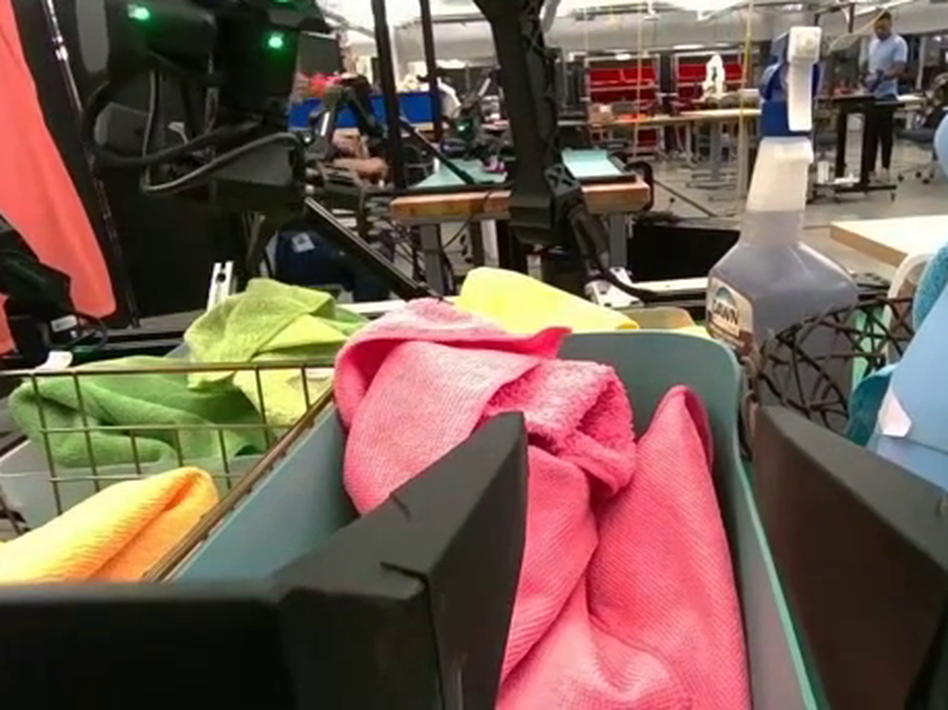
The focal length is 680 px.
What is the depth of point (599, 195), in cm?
209.2
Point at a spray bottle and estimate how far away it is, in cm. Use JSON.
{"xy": [777, 284], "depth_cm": 43.7}
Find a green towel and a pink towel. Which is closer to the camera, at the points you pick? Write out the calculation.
Green towel: pixel (147, 398), depth ~ 37.2 cm
Pink towel: pixel (626, 628), depth ~ 28.1 cm
Comparison: 28.1 < 37.2
Answer: pink towel
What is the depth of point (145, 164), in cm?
44.7
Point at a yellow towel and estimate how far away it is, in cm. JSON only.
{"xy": [501, 294], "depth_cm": 52.7}
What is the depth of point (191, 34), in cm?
42.0
